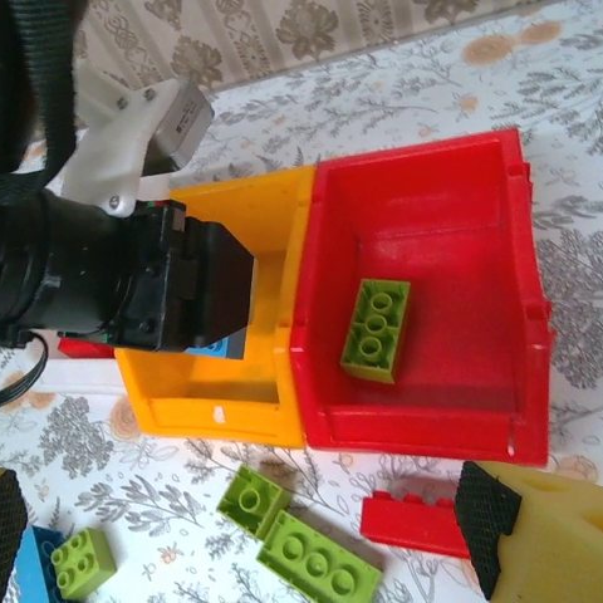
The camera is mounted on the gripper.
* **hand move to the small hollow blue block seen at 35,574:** 13 cm left, 22 cm down and 14 cm forward
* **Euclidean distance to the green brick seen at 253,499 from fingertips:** 22 cm
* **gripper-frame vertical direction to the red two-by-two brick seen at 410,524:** down
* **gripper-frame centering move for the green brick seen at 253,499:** 1 cm right and 16 cm down
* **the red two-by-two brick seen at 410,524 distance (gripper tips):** 19 cm
